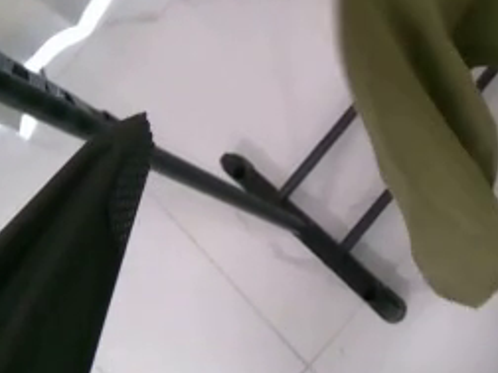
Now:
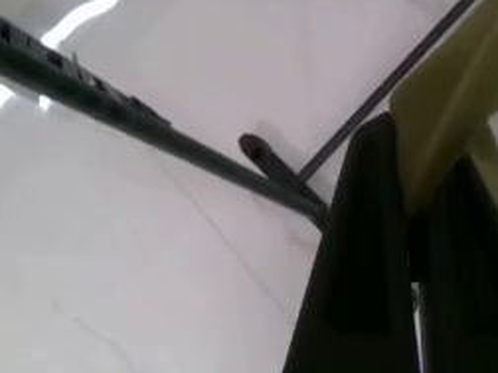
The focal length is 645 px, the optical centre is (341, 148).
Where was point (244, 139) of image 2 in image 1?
[225, 158]
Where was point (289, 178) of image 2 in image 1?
[272, 194]
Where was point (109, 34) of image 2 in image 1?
[89, 63]
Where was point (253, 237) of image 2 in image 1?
[239, 255]
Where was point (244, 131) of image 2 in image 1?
[225, 150]
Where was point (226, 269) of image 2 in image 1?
[213, 288]
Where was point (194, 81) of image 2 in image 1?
[174, 104]
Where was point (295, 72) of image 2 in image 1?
[273, 89]
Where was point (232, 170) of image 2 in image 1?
[214, 186]
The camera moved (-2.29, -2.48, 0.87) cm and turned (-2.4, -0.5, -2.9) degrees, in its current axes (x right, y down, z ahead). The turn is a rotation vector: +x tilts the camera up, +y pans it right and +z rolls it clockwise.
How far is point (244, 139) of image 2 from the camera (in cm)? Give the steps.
Match in image 1: (225, 158)
Lens distortion: small
With the camera's turn undone = (225, 158) rotated by (2.4, 0.5, 2.9) degrees = (231, 125)
Disparity in y = 125 − 139 = -14 px
Pixels from centre = 125 − 148 = -23 px
Depth = (focal length × move down − pixels from centre × move ahead) ÷ disparity = (645 × (-2.48) − (-23) × 0.87) ÷ (-14) = (-1599.6 − (-20.01)) ÷ (-14) = -1579.59 ÷ (-14) = 112.8 cm
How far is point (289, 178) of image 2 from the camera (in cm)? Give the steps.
Match in image 1: (272, 194)
Lens distortion: small
With the camera's turn undone = (272, 194) rotated by (2.4, 0.5, 2.9) degrees = (276, 163)
Disparity in y = 163 − 178 = -15 px
Pixels from centre = 163 − 148 = 15 px
Depth = (focal length × move down − pixels from centre × move ahead) ÷ disparity = (645 × (-2.48) − 15 × 0.87) ÷ (-15) = (-1599.6 − 13.05) ÷ (-15) = -1612.65 ÷ (-15) = 107.5 cm
